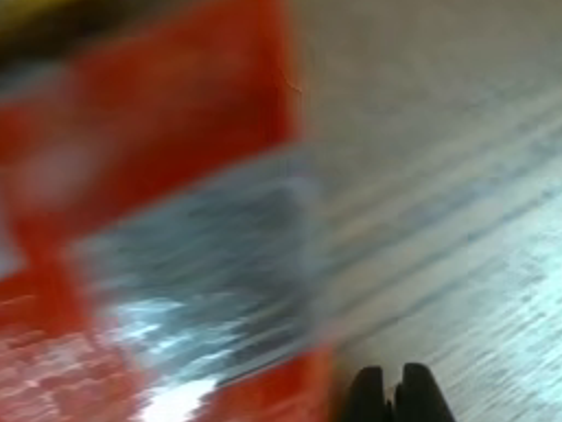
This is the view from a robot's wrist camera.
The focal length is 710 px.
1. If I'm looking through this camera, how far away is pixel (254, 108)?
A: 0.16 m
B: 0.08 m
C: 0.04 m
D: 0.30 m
A
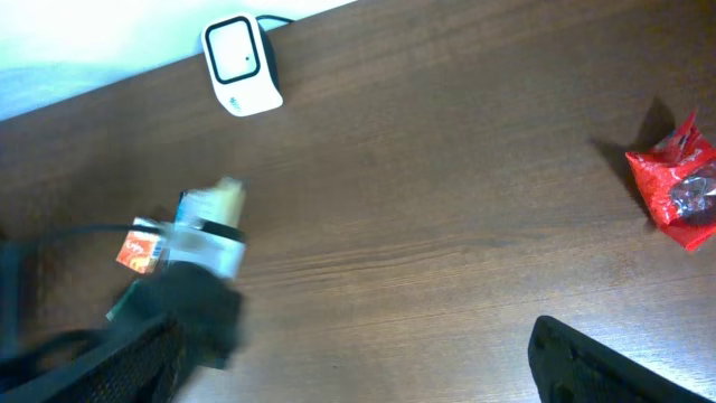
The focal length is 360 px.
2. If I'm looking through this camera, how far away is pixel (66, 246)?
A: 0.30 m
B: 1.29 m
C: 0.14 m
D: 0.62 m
D
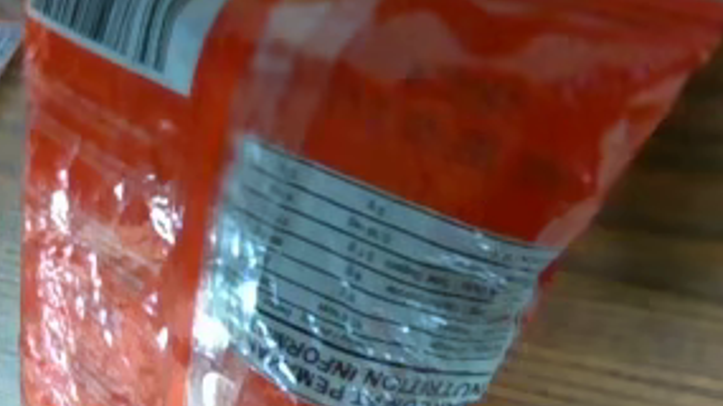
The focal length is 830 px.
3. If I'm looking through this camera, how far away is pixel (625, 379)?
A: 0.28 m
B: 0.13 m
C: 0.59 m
B
